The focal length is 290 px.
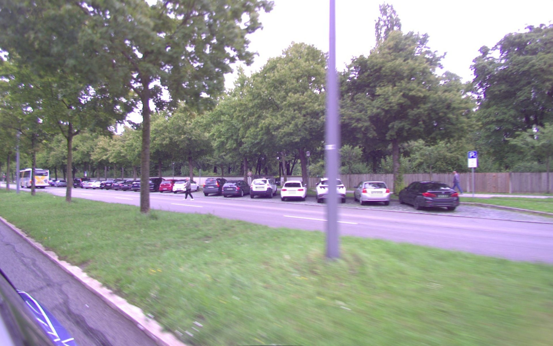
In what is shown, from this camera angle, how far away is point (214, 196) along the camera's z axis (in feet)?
90.6

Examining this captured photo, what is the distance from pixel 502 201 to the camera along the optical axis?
52.3 feet

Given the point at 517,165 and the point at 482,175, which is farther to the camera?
the point at 517,165

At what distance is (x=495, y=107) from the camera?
93.7 ft

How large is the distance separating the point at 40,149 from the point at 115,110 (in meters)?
13.0

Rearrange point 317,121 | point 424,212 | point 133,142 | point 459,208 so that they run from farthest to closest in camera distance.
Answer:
point 133,142
point 317,121
point 459,208
point 424,212

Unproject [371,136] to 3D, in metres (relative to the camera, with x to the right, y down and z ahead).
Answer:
(7.28, -2.54, 20.97)

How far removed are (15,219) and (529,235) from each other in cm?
1504

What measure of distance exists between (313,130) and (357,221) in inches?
601

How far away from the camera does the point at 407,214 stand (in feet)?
42.4

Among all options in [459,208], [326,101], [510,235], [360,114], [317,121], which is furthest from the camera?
[317,121]

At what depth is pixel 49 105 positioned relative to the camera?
489 inches

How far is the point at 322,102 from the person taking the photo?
4.12 metres

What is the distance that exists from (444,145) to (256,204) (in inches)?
746

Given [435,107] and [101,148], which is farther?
[101,148]

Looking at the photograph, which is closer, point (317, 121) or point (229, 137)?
point (317, 121)

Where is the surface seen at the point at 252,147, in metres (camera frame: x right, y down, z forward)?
(-1.78, -2.15, 25.95)

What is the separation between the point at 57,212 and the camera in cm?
1044

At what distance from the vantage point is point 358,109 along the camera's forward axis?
65.1 ft

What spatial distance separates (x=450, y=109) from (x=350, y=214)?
926cm

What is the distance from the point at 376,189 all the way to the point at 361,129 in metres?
4.41

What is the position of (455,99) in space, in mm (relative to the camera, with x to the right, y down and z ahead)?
(10491, -4030, 16410)

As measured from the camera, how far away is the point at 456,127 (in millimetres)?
17561
